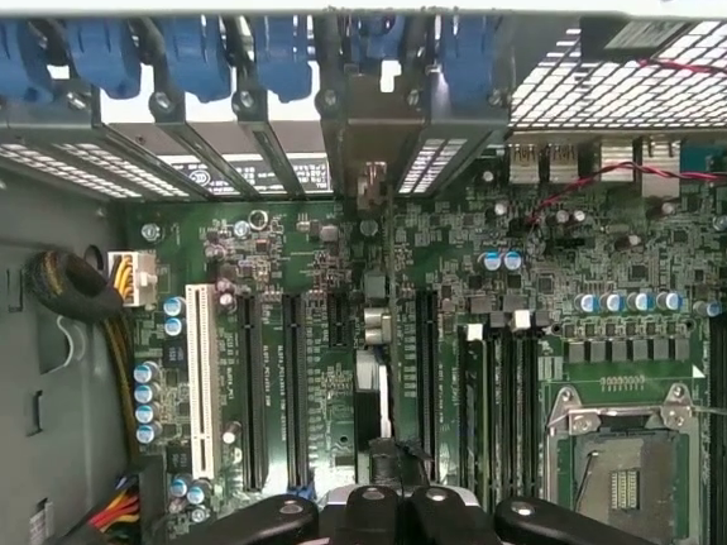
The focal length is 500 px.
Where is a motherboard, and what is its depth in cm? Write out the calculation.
Location: (510, 325)
Edges: (136, 338), (709, 362)
Size in the image = √((709 − 136)² + (362 − 338)²) = 574 px
Physical size ≈ 27.3 cm
Depth = focal length × physical size ÷ size in the image = 500 × 27.3 ÷ 574 = 23.8 cm
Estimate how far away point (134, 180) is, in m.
0.183
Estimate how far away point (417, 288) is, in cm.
23.3
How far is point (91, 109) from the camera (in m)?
0.119
